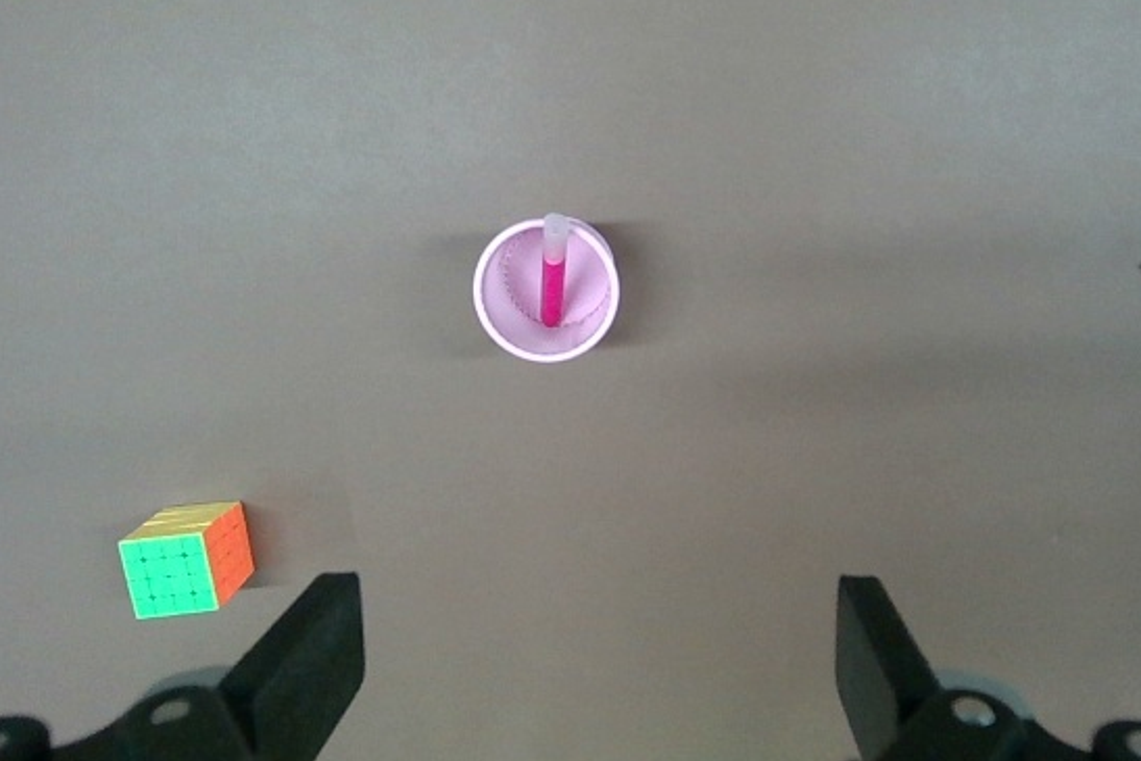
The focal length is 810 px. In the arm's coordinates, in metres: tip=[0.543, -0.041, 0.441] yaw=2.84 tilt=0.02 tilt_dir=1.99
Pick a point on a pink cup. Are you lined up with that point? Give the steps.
Pink cup: pixel (585, 326)
Going straight down, the gripper lands at: (632, 341)
Error right in the image ≈ -0.032 m
Error up in the image ≈ 0.017 m
Image right, in the arm's axes = (cos(yaw), sin(yaw)) = (cos(2.84), sin(2.84)) = (-0.955, 0.297)
Image up, in the arm's axes = (-sin(yaw), cos(yaw)) = (-0.297, -0.955)
Move = error right × image right + error up × image up = -0.032 × (-0.955, 0.297) + 0.017 × (-0.297, -0.955) = (0.026, -0.026) m
Goal = tip + move = (0.543, -0.041) + (0.026, -0.026) = (0.569, -0.067) m
Length of the move = √(0.026² + (-0.026)²) = 0.037 m
Lined up (within 0.02 m)? 0.037 ≥ 0.02, so no
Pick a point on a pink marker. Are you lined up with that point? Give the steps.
Pink marker: pixel (555, 226)
Going straight down, the gripper lands at: (632, 341)
Error right in the image ≈ -0.043 m
Error up in the image ≈ 0.086 m
Image right, in the arm's axes = (cos(yaw), sin(yaw)) = (cos(2.84), sin(2.84)) = (-0.955, 0.297)
Image up, in the arm's axes = (-sin(yaw), cos(yaw)) = (-0.297, -0.955)
Move = error right × image right + error up × image up = -0.043 × (-0.955, 0.297) + 0.086 × (-0.297, -0.955) = (0.016, -0.095) m
Goal = tip + move = (0.543, -0.041) + (0.016, -0.095) = (0.559, -0.136) m
Length of the move = √(0.016² + (-0.095)²) = 0.096 m
Lined up (within 0.02 m)? 0.096 ≥ 0.02, so no
